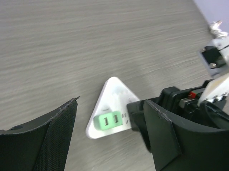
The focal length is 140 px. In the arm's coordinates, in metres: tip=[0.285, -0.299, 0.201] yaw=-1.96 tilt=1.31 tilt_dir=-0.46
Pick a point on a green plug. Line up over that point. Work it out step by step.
Green plug: pixel (108, 121)
Going straight down, the gripper lands at: (94, 123)
Gap right in the image: about 0.022 m
Gap up in the image: about 0.000 m
Image right, in the arm's axes = (cos(yaw), sin(yaw)) = (cos(-1.96), sin(-1.96)) = (-0.379, -0.925)
Image up, in the arm's axes = (-sin(yaw), cos(yaw)) = (0.925, -0.379)
Move = gap right * image right + gap up * image up = 0.022 * (-0.379, -0.925) + 0.000 * (0.925, -0.379) = (-0.008, -0.020) m
Target = tip + move = (0.285, -0.299) + (-0.008, -0.020) = (0.277, -0.319) m
Distance to move = sqrt((-0.008)^2 + (-0.020)^2) = 0.022 m
Already lined up (within 0.02 m)? 0.022 >= 0.02, so no
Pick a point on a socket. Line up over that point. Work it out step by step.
Socket: pixel (112, 91)
Going straight down, the gripper lands at: (94, 123)
Gap right in the image: about 0.035 m
Gap up in the image: about 0.068 m
Image right, in the arm's axes = (cos(yaw), sin(yaw)) = (cos(-1.96), sin(-1.96)) = (-0.379, -0.925)
Image up, in the arm's axes = (-sin(yaw), cos(yaw)) = (0.925, -0.379)
Move = gap right * image right + gap up * image up = 0.035 * (-0.379, -0.925) + 0.068 * (0.925, -0.379) = (0.050, -0.058) m
Target = tip + move = (0.285, -0.299) + (0.050, -0.058) = (0.335, -0.357) m
Distance to move = sqrt(0.050^2 + (-0.058)^2) = 0.077 m
Already lined up (within 0.02 m)? 0.077 >= 0.02, so no
